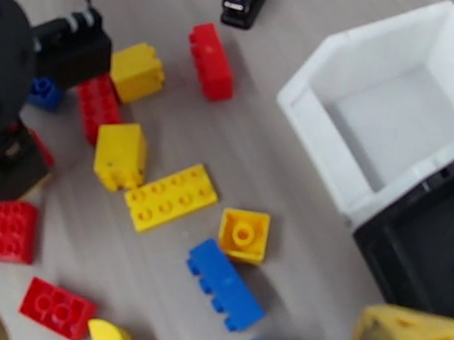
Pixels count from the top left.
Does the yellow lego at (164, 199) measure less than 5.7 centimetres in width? yep
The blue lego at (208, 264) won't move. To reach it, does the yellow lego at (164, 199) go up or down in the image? down
